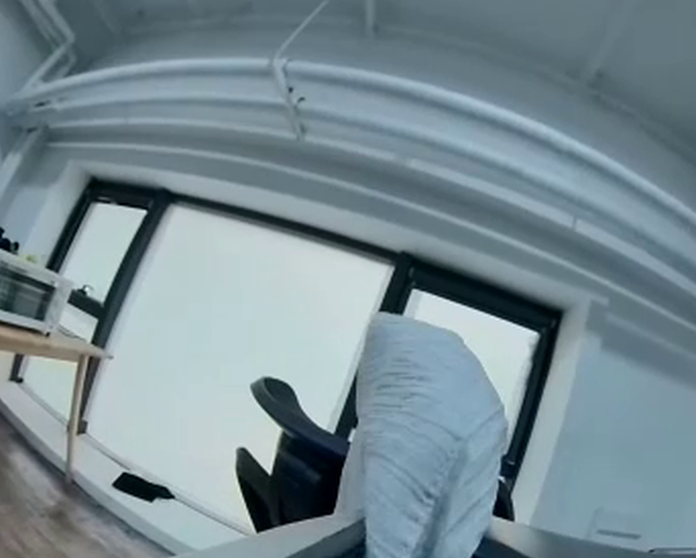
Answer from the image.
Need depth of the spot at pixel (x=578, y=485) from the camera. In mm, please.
896 mm

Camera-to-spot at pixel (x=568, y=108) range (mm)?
1487 mm

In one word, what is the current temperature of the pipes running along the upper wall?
Indeterminable

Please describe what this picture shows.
The picture shows a tilted view of a pale room with large dark-framed windows, pipes along the upper wall, a wooden table at the left, and dark seating beside wrinkled light fabric.

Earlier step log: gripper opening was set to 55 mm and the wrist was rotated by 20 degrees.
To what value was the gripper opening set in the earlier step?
It was set to 55 mm.

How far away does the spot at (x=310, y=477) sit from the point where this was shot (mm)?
225 mm

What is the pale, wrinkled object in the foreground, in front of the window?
It appears to be a piece of light-coloured fabric.

